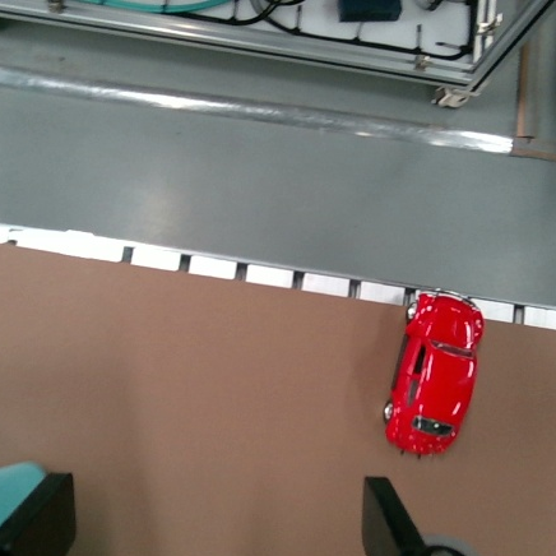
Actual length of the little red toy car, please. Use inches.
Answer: 4
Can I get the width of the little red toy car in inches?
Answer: 2
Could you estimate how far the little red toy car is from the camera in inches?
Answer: 12
